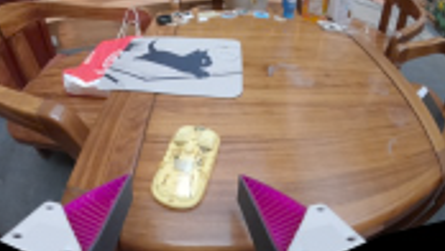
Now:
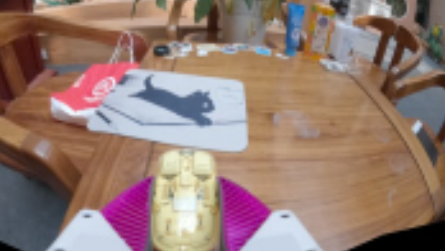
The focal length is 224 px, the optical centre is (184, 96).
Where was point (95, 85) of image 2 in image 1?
[105, 59]
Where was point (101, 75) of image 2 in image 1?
[109, 50]
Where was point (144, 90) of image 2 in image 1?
[148, 53]
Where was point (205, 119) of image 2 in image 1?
[203, 72]
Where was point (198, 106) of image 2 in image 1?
[197, 62]
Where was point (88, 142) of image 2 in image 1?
[100, 110]
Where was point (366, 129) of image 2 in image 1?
[363, 81]
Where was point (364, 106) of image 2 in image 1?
[361, 61]
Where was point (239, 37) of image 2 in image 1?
[240, 6]
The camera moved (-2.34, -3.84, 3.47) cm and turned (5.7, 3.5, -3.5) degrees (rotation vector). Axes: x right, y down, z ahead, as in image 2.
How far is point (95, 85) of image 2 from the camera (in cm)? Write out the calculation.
Match in image 1: (105, 59)
Lens distortion: too large to triangulate
Depth ≈ 70.1 cm
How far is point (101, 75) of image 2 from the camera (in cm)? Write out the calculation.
Match in image 1: (109, 50)
Lens distortion: too large to triangulate
Depth ≈ 73.8 cm
